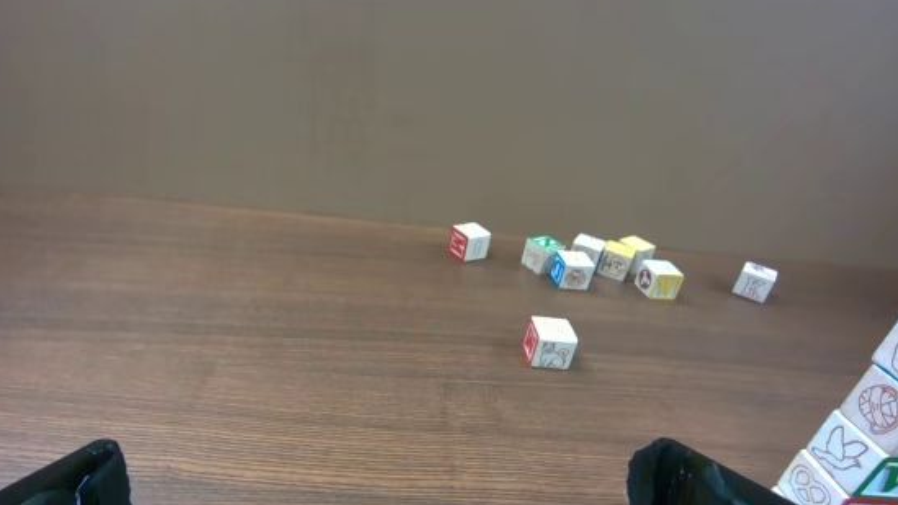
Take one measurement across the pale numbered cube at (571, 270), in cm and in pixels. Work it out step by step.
Real span ~ 4.0 cm
Endpoints: (552, 269), (593, 272)
Span in the image = sqrt((593 - 552)**2 + (272 - 269)**2) = 41 px
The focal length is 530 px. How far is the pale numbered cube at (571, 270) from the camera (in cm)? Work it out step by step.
Distance from the camera = focal length * real span / span in the image = 530 * 4.0 / 41 = 51.7 cm
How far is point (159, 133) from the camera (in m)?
0.579
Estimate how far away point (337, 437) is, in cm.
33.5
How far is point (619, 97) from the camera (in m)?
0.578
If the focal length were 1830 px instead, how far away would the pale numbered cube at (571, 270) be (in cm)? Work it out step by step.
Distance from the camera = focal length * real span / span in the image = 1830 * 4.0 / 41 = 178.5 cm
